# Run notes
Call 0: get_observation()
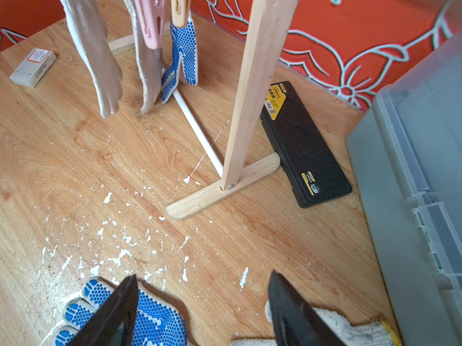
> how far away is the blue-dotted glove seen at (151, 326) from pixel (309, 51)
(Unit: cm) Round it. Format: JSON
{"result_cm": 58}
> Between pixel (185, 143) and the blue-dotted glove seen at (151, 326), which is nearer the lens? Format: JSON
{"result": "blue-dotted glove seen at (151, 326)"}
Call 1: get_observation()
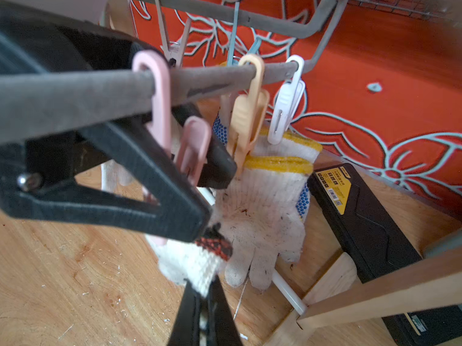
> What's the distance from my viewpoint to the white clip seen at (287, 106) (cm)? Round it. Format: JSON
{"result_cm": 18}
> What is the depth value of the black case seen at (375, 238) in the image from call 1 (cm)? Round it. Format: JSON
{"result_cm": 35}
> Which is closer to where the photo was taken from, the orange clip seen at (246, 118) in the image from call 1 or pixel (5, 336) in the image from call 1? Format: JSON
{"result": "orange clip seen at (246, 118) in the image from call 1"}
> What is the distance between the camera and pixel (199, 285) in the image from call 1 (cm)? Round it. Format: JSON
{"result_cm": 8}
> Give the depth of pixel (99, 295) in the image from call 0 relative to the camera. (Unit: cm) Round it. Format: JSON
{"result_cm": 27}
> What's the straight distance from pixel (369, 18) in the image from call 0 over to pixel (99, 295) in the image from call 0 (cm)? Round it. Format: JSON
{"result_cm": 62}
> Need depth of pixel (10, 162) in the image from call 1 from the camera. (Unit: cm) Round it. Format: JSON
{"result_cm": 6}
